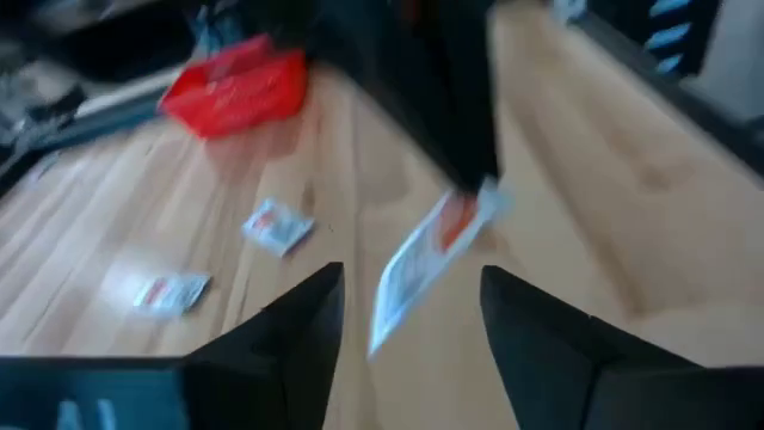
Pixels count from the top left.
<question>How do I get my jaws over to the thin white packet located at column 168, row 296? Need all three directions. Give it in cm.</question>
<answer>Left 17.0 centimetres, down 9.5 centimetres and forward 14.9 centimetres</answer>
